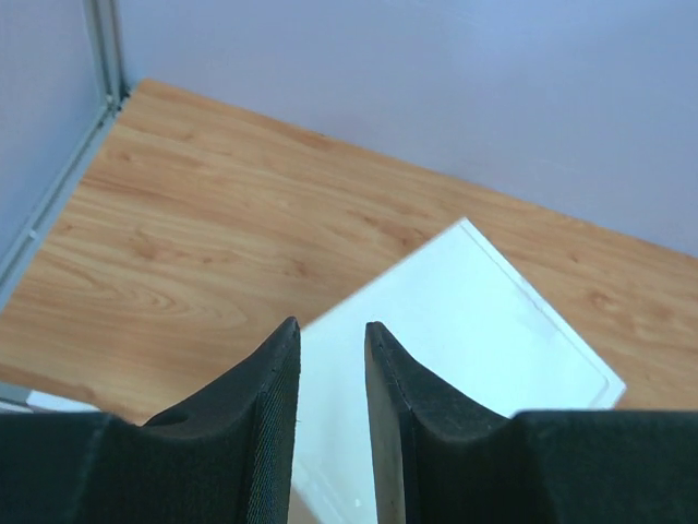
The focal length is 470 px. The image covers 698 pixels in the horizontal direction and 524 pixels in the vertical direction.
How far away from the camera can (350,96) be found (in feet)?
2.167

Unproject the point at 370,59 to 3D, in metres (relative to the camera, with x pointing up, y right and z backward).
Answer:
(0.262, 0.027, -0.611)

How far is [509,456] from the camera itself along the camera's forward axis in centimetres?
3.9

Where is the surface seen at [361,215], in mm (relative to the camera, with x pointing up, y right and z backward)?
(65, 17, -664)

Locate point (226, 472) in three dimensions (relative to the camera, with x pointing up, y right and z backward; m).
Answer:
(-0.025, -0.015, -0.056)

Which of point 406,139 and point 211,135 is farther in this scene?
point 406,139

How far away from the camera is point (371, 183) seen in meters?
0.699

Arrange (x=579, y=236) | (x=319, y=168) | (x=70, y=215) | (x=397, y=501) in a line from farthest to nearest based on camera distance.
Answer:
1. (x=579, y=236)
2. (x=319, y=168)
3. (x=70, y=215)
4. (x=397, y=501)

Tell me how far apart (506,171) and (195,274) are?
0.487 meters

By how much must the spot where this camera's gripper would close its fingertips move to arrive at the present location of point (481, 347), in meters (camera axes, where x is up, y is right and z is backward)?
(-0.038, 0.095, -0.174)

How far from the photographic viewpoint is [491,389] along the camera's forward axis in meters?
0.309

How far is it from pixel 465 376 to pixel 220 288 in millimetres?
331

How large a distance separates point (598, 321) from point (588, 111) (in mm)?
296

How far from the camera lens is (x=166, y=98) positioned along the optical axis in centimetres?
66.7

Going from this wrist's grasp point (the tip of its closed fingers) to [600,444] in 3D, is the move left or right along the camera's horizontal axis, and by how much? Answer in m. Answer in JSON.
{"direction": "right", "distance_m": 0.023}

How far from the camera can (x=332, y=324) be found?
0.300 meters

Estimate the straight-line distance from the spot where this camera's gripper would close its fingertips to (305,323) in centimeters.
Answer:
41.3

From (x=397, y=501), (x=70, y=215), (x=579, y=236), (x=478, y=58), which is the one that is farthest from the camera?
(x=579, y=236)

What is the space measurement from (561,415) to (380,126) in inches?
27.36

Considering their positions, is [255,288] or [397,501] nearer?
[397,501]

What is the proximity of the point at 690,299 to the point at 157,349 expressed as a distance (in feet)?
2.665

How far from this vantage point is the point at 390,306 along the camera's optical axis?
0.319m

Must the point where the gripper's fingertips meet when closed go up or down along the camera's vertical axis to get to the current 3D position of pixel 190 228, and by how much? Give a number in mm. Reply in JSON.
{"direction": "up", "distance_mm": 61}

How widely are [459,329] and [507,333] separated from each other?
3.7 centimetres

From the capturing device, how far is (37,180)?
56.8cm

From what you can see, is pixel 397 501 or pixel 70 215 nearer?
pixel 397 501

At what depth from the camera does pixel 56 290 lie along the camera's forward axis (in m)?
0.490
